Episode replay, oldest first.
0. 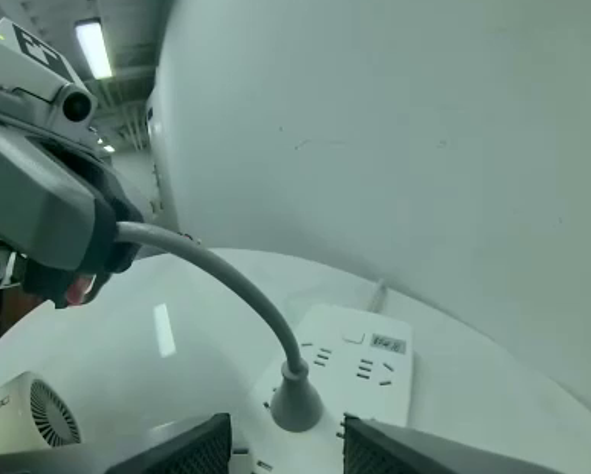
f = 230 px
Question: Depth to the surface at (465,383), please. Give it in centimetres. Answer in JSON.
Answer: {"answer_cm": 14.3}

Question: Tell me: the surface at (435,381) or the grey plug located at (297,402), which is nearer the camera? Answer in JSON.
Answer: {"answer": "grey plug located at (297,402)"}

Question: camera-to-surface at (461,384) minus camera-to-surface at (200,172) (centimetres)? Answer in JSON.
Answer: {"answer_cm": -98.8}

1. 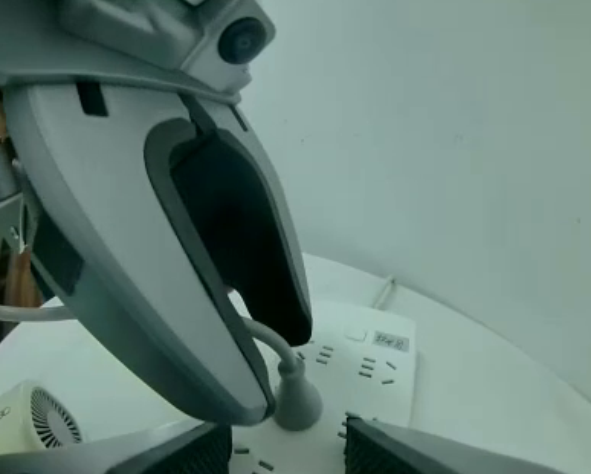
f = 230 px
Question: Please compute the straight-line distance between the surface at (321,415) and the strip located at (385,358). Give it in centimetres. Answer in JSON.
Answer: {"answer_cm": 4.7}

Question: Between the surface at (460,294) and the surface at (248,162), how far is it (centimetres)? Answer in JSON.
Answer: {"answer_cm": 25.4}

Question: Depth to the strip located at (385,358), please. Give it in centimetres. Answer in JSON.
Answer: {"answer_cm": 10.5}

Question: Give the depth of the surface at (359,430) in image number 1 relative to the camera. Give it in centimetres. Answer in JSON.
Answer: {"answer_cm": 5.3}

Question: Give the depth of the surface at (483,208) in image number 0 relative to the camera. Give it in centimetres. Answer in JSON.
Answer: {"answer_cm": 19.4}

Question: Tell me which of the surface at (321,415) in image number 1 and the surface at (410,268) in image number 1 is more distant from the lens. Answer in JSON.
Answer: {"answer": "surface at (410,268) in image number 1"}

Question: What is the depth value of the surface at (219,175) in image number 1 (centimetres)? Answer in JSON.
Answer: {"answer_cm": 11.1}

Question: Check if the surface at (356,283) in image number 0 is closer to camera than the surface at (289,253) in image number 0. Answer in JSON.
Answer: {"answer": true}

